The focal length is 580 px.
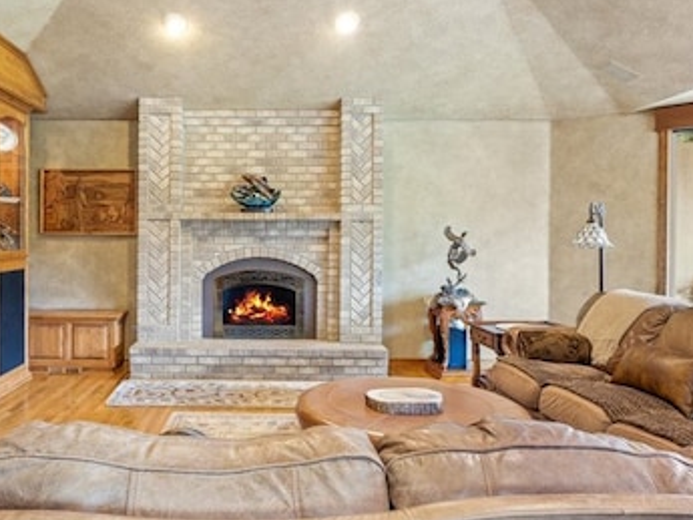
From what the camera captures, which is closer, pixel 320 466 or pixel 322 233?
pixel 320 466

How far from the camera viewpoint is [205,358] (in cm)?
518

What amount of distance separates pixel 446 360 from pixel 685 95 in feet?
9.73

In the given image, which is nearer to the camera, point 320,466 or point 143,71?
point 320,466

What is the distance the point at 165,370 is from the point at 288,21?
10.5ft

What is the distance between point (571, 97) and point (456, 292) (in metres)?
2.08

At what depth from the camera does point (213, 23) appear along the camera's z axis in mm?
4524

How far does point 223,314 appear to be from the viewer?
5.78 metres

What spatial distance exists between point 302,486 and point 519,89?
5252 millimetres

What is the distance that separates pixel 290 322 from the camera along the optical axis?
231 inches

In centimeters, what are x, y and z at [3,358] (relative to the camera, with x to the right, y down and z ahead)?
(-283, 81, 444)

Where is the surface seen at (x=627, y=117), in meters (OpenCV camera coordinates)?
(2.54, -1.33, 5.85)

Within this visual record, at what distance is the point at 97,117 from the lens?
548 cm

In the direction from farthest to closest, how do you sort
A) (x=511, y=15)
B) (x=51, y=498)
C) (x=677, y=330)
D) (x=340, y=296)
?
(x=340, y=296)
(x=511, y=15)
(x=677, y=330)
(x=51, y=498)

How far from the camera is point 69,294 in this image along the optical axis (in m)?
5.56

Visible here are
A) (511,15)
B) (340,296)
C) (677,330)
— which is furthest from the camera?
(340,296)

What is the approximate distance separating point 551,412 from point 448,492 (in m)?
2.29

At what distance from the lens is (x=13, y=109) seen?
180 inches

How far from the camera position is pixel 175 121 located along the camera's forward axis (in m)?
5.36

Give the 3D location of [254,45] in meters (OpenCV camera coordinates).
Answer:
(-0.80, -1.82, 4.81)

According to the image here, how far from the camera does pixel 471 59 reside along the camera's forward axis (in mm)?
5239

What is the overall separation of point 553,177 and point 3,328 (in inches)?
211
